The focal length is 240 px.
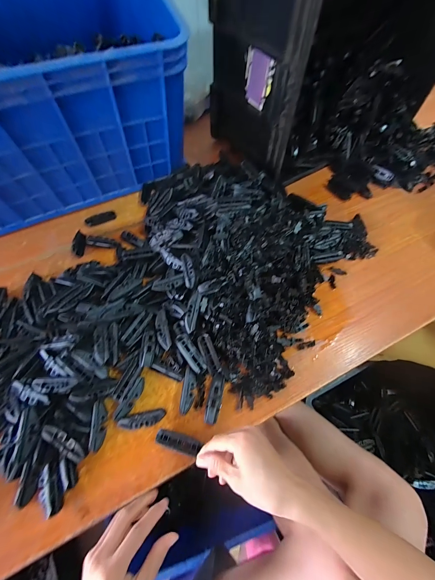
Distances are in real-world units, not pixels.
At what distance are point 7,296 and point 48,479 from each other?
34.5cm

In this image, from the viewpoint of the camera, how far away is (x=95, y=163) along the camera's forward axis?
21.32 inches

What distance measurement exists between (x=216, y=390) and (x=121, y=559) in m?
0.206

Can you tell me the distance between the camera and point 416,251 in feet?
1.821

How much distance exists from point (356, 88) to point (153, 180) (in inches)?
26.85

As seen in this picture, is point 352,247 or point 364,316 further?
point 352,247

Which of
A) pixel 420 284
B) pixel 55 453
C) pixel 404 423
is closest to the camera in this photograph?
pixel 55 453

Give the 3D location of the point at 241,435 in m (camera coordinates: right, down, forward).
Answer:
(0.027, 0.169, 0.278)

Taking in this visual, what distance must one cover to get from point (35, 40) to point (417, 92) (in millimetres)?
1027

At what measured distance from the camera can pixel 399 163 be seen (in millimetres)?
656

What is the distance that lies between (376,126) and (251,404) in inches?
33.01

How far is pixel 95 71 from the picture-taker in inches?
15.28

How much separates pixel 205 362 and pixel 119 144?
494mm

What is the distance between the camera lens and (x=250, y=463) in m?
0.263

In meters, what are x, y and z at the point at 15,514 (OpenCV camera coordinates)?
(-0.269, 0.300, 0.322)

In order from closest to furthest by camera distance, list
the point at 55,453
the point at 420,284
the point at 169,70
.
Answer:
the point at 55,453 < the point at 169,70 < the point at 420,284

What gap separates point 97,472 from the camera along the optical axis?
1.152 feet

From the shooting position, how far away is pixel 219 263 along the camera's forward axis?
44.2 cm

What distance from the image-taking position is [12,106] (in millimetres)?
385

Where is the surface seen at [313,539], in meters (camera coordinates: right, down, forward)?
(0.110, 0.285, 0.275)

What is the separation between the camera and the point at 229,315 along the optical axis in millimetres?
415

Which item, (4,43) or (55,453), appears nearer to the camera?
(55,453)

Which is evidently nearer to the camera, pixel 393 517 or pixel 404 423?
pixel 393 517
